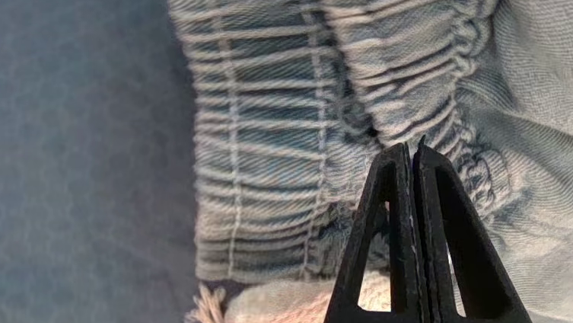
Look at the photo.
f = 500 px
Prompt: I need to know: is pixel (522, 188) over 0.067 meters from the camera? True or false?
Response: true

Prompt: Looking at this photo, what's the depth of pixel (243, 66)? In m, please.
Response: 0.130 meters

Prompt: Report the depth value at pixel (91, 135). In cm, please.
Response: 17.1 centimeters

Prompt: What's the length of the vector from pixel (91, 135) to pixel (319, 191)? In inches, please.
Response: 3.2 inches

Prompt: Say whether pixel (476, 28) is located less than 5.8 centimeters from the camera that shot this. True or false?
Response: false

